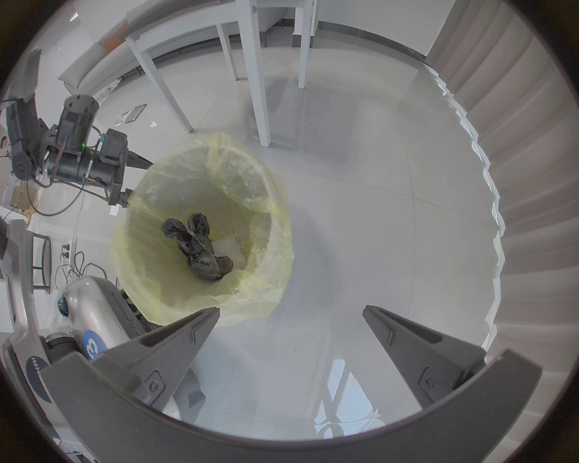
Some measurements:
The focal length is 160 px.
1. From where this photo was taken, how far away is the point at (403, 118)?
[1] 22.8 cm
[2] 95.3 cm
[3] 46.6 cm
3
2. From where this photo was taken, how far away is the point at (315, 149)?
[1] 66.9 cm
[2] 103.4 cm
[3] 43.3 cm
3
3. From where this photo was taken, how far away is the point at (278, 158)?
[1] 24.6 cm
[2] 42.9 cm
2
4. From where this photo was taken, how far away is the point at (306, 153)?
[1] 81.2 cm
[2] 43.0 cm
2
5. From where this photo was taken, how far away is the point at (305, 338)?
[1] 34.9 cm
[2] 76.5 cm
1
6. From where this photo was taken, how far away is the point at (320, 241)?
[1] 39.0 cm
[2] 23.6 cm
1
